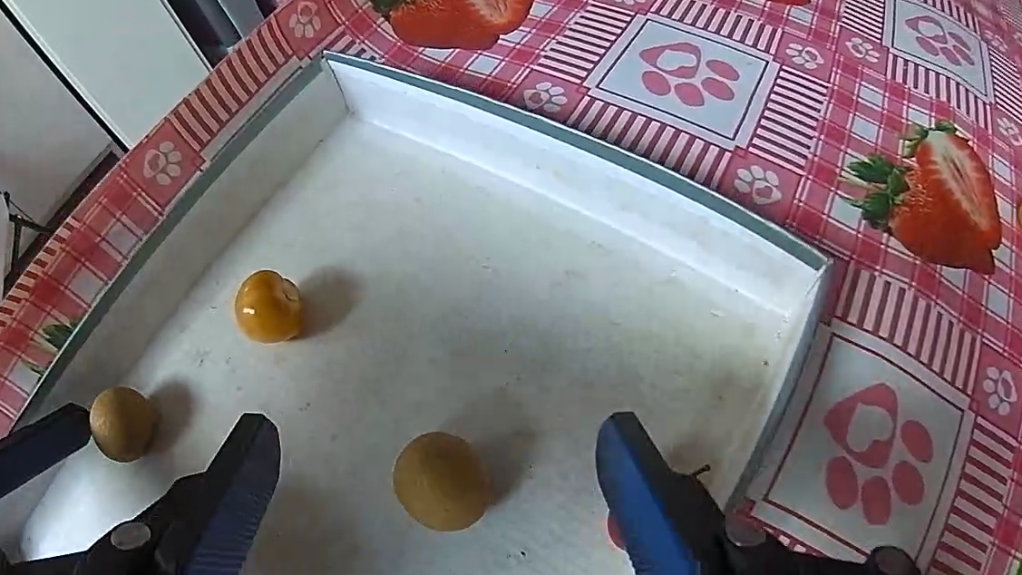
Q: Before I do anything, I need to know how wide the brown fruit is. (in centimeters)
A: 2.4 cm
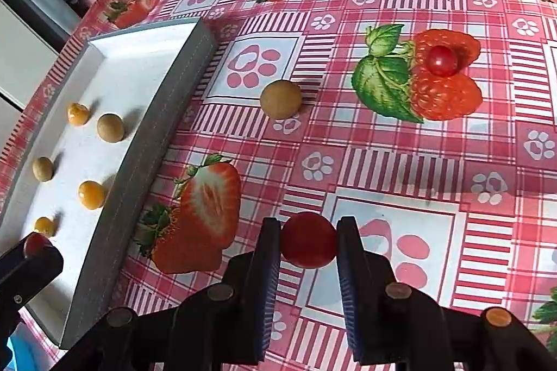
Q: Before I do anything, I need to know how wide the brownish round fruit is. (in centimeters)
A: 2.8 cm
